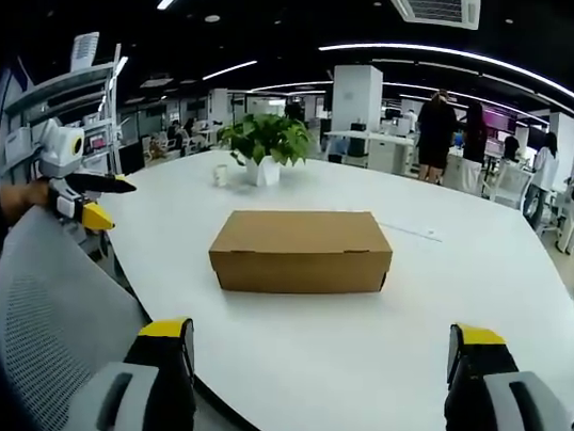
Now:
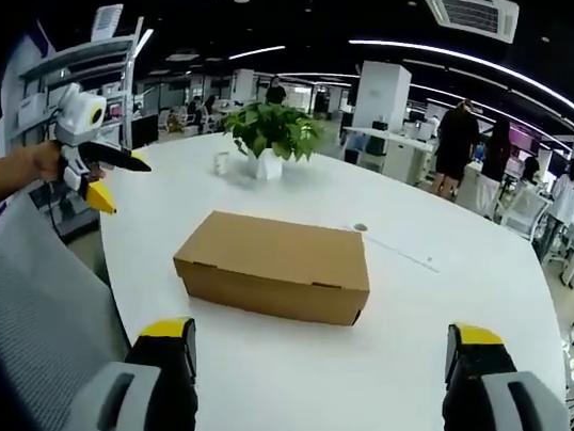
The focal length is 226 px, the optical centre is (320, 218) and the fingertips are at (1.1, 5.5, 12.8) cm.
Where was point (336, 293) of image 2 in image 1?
[365, 258]
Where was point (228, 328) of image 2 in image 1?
[264, 311]
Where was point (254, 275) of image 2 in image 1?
[291, 253]
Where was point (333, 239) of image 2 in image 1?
[348, 218]
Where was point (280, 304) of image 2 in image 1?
[312, 280]
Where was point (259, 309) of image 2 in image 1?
[292, 290]
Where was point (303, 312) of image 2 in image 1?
[334, 284]
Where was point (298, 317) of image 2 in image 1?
[329, 291]
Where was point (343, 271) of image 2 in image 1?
[364, 239]
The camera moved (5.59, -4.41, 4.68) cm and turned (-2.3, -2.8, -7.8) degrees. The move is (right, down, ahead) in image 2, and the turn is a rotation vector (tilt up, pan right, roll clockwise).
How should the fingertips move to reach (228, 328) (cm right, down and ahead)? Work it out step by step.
In image 1: (264, 311)
Lens distortion: too large to triangulate
Depth ≈ 29.9 cm
Right of the camera ≈ -14.2 cm
Down from the camera ≈ 16.9 cm
From the fingertips = (right, down, depth) - fingertips = (-14.2, 16.9, 29.9) - (1.1, 5.5, 12.8) = (-15.3, 11.4, 17.1) cm
Would the fingertips close on that exact spot? no
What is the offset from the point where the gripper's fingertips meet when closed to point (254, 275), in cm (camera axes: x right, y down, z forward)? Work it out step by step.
In image 1: (291, 253)
Lens distortion: too large to triangulate
Depth ≈ 29.2 cm
Right of the camera ≈ -9.0 cm
Down from the camera ≈ 7.8 cm
From the fingertips = (right, down, depth) - fingertips = (-9.0, 7.8, 29.2) - (1.1, 5.5, 12.8) = (-10.1, 2.3, 16.4) cm
Would the fingertips close on that exact spot? no
